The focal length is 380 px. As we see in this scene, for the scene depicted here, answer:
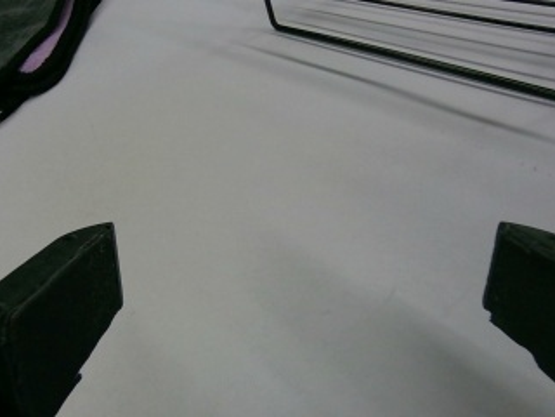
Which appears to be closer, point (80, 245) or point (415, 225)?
point (80, 245)

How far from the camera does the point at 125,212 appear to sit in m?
0.200

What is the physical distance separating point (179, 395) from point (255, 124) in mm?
147

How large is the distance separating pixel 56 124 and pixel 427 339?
28.4 cm

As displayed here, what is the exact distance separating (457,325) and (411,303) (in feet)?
0.052

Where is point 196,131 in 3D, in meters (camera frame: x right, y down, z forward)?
(-0.050, -0.047, 0.230)

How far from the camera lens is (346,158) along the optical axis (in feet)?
0.616

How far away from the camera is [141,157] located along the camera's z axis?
227 millimetres

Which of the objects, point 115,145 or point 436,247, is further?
point 115,145

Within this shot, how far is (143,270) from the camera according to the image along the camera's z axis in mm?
174

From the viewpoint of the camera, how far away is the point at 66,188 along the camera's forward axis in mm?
225

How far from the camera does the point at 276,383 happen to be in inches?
5.14

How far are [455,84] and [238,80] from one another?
133 mm

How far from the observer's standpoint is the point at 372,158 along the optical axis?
18.4 cm

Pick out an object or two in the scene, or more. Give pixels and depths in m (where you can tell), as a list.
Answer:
- black wire rack (455, 44)
- bare white table (281, 226): 0.171 m

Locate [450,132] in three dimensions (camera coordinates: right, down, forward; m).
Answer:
(0.083, -0.036, 0.183)

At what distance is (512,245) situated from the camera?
0.080m

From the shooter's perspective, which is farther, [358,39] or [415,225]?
[358,39]
